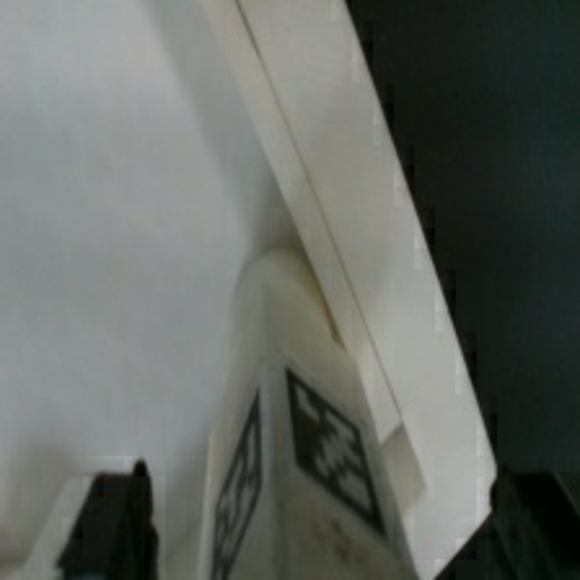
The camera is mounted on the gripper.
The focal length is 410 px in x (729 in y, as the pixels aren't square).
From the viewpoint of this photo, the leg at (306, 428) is 7 centimetres away.
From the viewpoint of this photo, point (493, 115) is 14 centimetres away.
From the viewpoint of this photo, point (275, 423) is 7 centimetres away.
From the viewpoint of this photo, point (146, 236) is 13 centimetres away.
